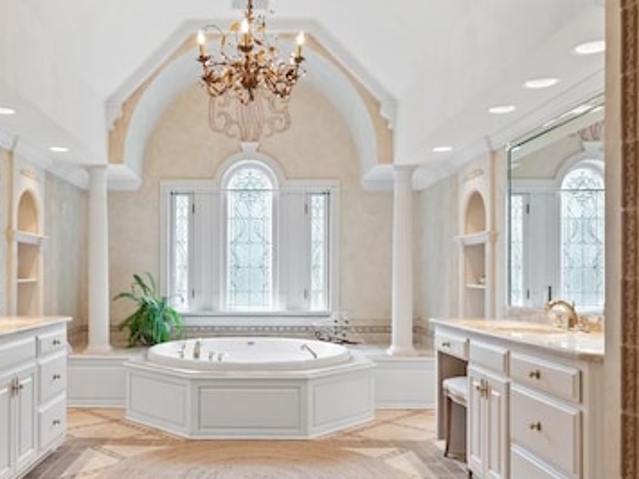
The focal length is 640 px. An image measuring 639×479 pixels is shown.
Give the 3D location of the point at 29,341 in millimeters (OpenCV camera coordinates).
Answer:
(-1704, 597, 3557)

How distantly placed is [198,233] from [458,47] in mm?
3708

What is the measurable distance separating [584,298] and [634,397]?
204 centimetres

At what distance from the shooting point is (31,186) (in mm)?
5124

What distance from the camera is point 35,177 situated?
5224 millimetres

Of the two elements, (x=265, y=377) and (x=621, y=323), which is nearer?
(x=621, y=323)

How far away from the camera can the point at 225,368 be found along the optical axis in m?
4.60

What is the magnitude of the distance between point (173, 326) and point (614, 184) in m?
5.24

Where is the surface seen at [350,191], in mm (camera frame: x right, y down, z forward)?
(315, -518, 7131)

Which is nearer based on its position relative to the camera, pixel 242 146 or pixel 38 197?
pixel 38 197

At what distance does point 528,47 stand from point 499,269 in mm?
2134

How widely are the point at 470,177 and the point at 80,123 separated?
324cm

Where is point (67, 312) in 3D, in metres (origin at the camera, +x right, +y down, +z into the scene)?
(-2.58, 0.75, 6.25)

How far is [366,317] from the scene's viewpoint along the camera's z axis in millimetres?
7078

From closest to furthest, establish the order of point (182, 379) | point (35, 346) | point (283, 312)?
1. point (35, 346)
2. point (182, 379)
3. point (283, 312)

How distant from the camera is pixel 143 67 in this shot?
564 cm

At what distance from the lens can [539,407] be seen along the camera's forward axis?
2908 millimetres

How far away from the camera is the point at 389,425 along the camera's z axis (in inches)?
202

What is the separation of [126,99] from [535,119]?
352 cm

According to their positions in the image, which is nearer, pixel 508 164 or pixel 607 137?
pixel 607 137

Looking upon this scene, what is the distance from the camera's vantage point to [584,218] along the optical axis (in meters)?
3.72

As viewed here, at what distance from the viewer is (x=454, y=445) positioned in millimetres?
4254

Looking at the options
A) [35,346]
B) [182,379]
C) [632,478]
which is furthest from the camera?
[182,379]
